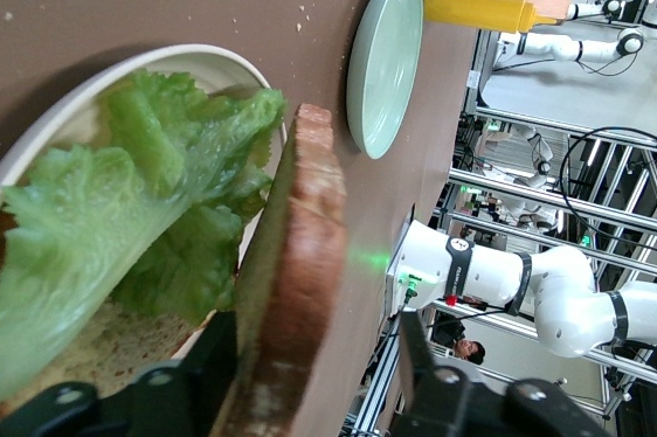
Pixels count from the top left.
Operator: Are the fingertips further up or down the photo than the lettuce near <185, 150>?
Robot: down
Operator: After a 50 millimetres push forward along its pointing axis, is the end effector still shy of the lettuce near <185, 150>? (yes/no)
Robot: no
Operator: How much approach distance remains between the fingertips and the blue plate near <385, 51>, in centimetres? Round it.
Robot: 35 centimetres
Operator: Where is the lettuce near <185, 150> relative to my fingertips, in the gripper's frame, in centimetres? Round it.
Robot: left 6 centimetres, up 6 centimetres, forward 3 centimetres
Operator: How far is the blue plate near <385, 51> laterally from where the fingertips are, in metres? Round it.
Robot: right 0.05 metres
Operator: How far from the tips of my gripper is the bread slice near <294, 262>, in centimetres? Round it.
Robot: 6 centimetres
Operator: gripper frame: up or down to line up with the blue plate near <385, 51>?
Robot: up
